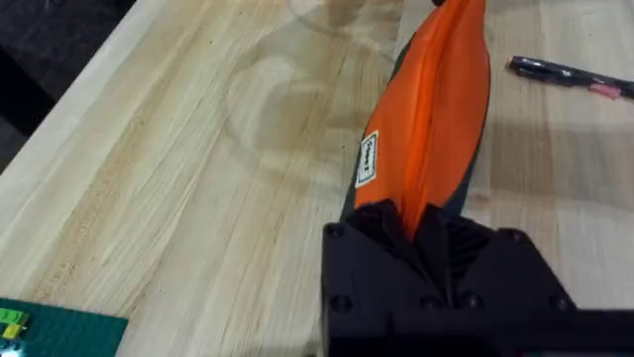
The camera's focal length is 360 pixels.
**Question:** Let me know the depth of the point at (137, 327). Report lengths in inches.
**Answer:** 9.5 inches, roughly.

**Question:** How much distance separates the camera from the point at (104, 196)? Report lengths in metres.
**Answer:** Looks like 0.298 metres.

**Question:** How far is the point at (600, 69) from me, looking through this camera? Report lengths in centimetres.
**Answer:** The depth is 32.3 centimetres.

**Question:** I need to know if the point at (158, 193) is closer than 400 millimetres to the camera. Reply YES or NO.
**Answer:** YES.

